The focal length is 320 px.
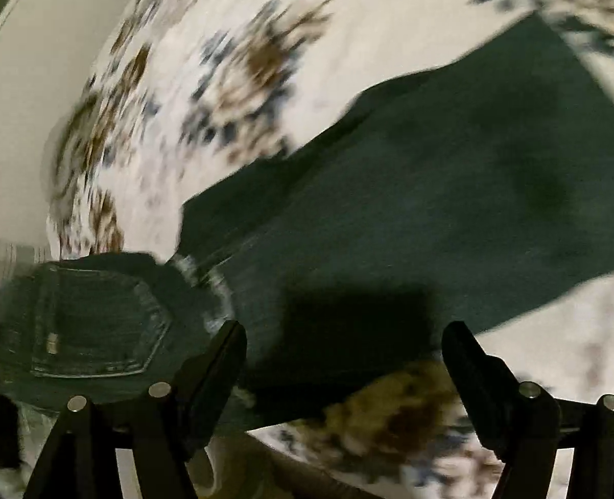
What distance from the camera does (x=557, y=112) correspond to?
12.5 cm

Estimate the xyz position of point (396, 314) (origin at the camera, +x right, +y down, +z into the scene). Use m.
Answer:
(0.053, 0.039, 0.181)

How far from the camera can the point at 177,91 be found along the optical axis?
13.24 inches

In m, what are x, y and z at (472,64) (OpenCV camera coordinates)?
(0.102, -0.118, 0.154)

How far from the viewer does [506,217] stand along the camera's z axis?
0.474 feet

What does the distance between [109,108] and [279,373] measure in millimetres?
601

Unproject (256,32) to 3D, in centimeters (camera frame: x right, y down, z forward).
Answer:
(-5.9, -22.5, 27.0)

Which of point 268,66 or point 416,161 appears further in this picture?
point 268,66

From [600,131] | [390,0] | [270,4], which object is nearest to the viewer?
[600,131]

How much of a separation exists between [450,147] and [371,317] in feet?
0.373

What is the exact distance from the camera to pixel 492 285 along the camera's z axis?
0.152m

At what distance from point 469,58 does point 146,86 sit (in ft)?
1.490

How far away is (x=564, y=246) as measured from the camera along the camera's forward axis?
128 mm

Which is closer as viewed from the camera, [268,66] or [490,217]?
[490,217]

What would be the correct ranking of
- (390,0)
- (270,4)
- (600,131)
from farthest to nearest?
(270,4), (390,0), (600,131)

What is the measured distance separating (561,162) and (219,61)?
0.336 meters

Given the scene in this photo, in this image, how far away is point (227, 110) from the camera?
273 mm

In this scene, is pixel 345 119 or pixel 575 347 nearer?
pixel 575 347

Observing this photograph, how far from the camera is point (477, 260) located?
0.511 ft

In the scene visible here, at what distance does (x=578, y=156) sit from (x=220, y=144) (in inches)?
11.01

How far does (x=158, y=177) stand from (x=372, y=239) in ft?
0.894

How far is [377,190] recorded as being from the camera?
0.183 meters

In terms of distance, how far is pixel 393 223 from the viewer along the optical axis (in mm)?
181
